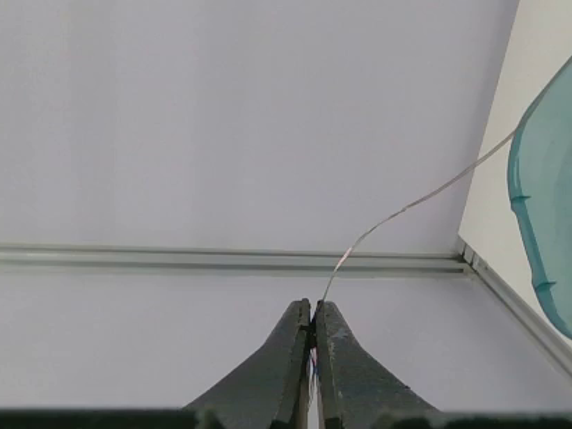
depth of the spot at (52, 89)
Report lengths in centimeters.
~70.1 centimeters
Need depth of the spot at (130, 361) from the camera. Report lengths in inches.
~24.3 inches
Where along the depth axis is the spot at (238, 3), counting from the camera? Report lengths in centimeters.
~68.7 centimeters
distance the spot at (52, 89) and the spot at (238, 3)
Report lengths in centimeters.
~25.5 centimeters
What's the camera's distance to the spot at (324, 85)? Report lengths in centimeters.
~74.3 centimeters
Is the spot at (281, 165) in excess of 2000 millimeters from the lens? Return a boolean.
false
